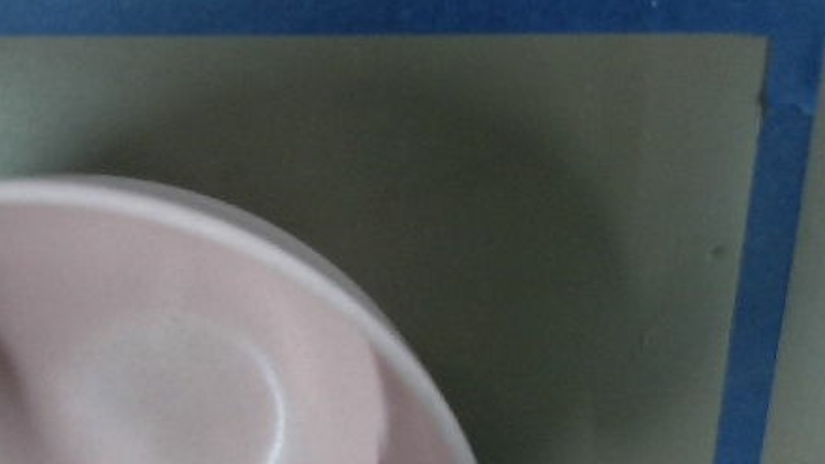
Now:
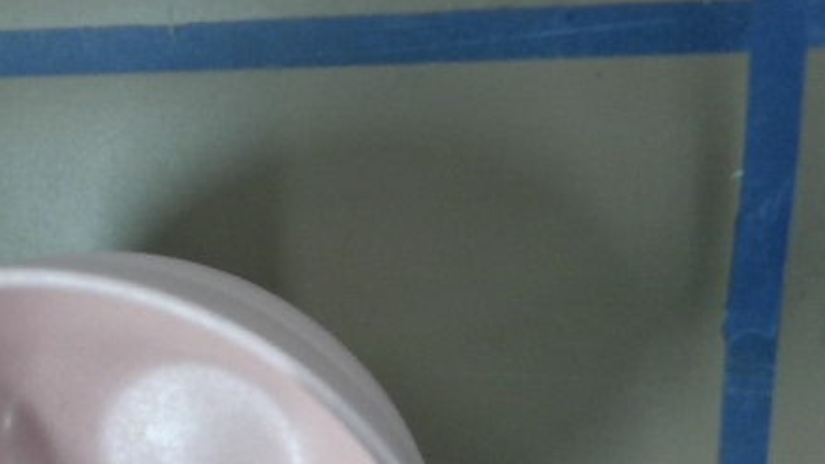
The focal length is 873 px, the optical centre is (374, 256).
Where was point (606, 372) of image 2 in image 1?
out of view
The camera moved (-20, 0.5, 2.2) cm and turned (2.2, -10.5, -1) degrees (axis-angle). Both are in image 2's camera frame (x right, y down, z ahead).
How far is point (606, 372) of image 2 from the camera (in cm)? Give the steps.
Same point in image 1: out of view, so can't triangulate
Depth by eye ≈ 18.3 cm
